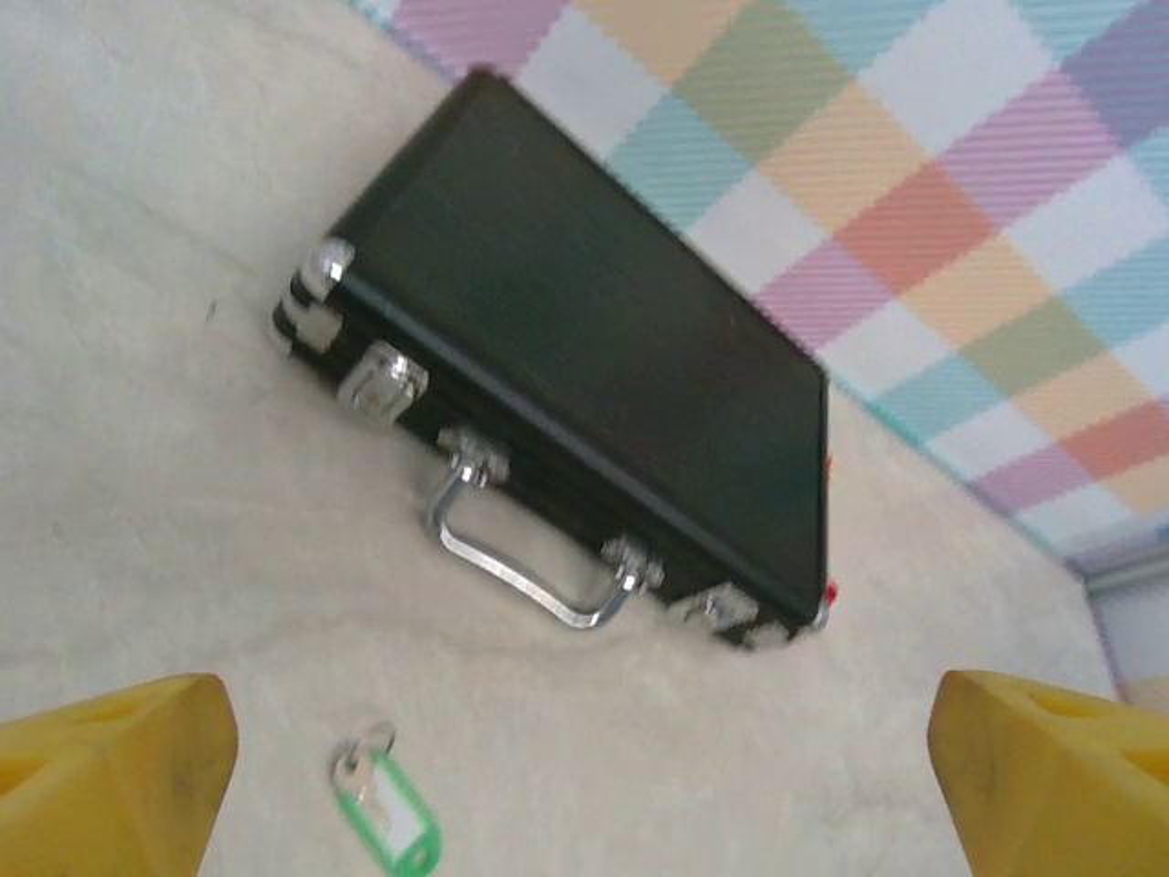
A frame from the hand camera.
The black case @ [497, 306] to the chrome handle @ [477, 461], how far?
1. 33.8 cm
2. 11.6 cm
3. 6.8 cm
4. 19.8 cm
3
